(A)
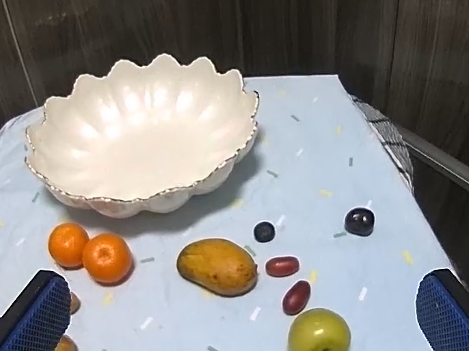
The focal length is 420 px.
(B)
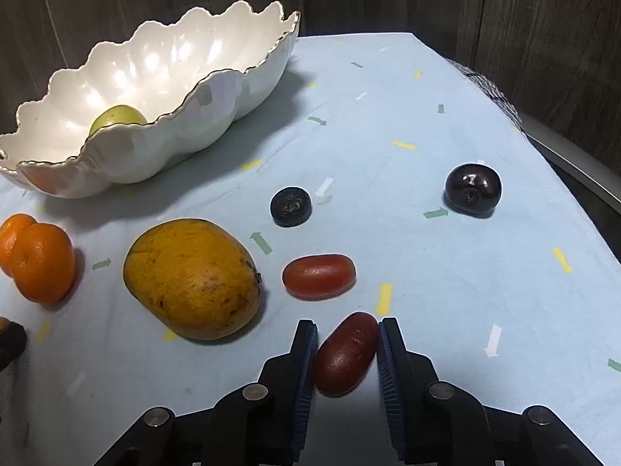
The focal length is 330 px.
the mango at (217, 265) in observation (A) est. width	5.0 centimeters
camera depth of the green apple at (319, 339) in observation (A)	28.4 centimeters
